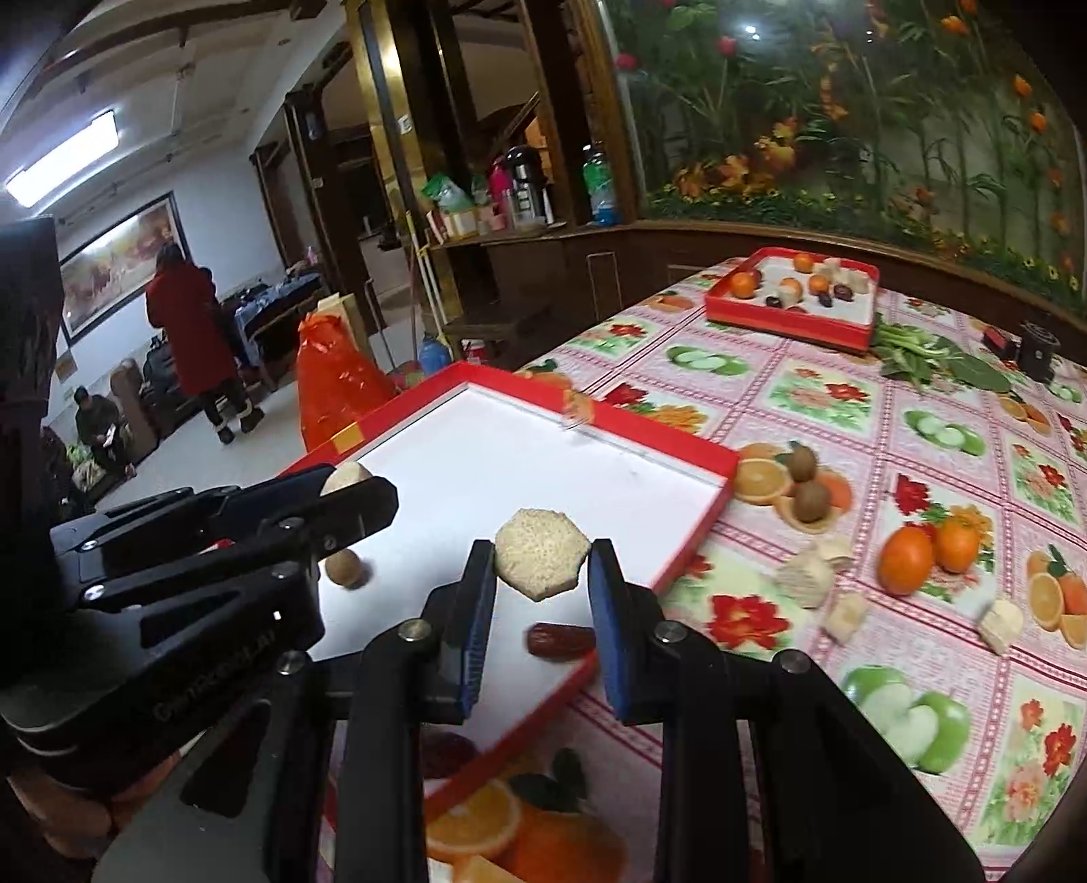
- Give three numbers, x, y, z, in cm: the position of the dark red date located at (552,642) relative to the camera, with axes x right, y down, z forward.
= [0.6, 8.1, 16.1]
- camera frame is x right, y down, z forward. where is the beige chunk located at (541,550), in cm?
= [0.1, 2.8, 11.4]
